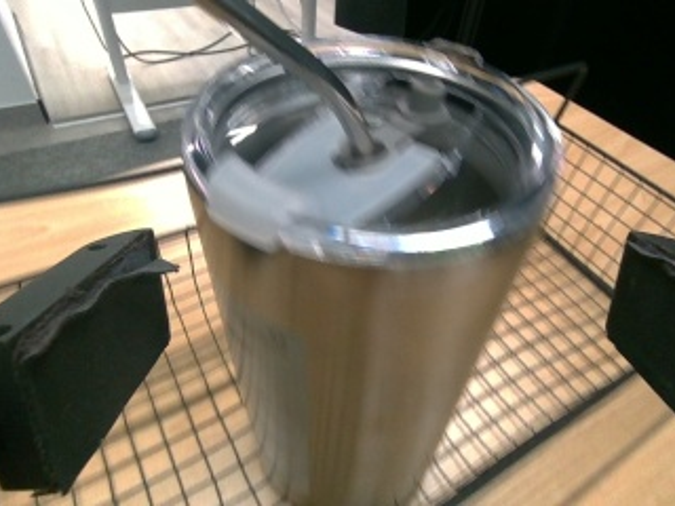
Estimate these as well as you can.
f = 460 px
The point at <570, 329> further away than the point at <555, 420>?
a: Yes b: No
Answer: a
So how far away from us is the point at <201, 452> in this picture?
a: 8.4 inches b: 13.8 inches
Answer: a
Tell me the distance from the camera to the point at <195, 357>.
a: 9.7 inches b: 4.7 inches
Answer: a
